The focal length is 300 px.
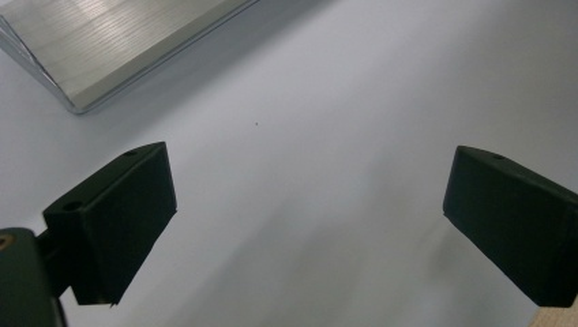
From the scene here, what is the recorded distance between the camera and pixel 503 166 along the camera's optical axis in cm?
7.6

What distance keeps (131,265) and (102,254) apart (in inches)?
0.43

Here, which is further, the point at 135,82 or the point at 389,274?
the point at 135,82

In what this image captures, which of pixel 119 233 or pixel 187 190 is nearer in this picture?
pixel 119 233

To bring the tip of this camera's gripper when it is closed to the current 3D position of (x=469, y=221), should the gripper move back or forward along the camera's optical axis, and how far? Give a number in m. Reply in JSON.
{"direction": "back", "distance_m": 0.024}

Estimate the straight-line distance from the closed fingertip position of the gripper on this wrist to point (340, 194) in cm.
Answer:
3.6

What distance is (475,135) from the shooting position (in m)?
0.152

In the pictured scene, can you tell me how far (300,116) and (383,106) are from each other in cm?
4.7

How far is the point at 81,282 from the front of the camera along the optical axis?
0.063 m

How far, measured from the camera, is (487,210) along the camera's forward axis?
0.266 ft

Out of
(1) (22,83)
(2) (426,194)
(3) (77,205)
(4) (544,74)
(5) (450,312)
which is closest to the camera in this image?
(3) (77,205)

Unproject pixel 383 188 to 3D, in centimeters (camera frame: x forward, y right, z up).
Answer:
(14.1, 4.5, -1.2)

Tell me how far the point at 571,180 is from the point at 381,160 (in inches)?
3.36

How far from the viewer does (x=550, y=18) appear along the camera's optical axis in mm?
194

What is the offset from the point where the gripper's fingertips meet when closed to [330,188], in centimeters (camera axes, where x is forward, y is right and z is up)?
(3.2, 1.0, -1.0)

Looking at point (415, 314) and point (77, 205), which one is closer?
point (77, 205)

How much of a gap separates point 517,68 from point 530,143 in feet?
0.181

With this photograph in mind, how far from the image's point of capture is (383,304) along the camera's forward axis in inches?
4.54

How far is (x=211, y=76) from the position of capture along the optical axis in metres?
0.193

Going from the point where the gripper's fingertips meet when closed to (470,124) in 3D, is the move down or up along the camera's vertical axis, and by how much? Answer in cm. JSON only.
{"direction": "up", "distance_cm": 2.3}

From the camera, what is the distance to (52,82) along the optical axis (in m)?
0.183

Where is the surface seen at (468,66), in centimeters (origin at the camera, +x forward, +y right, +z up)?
(17.9, 10.9, 5.9)

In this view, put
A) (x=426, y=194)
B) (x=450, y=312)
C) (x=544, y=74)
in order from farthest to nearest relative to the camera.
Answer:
1. (x=544, y=74)
2. (x=426, y=194)
3. (x=450, y=312)

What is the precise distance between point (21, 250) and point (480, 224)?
0.109 m

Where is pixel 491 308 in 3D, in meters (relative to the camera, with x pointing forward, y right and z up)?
(0.111, 0.077, -0.055)

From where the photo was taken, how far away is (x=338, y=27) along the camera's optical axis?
0.208 m

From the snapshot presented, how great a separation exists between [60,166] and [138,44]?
91 millimetres
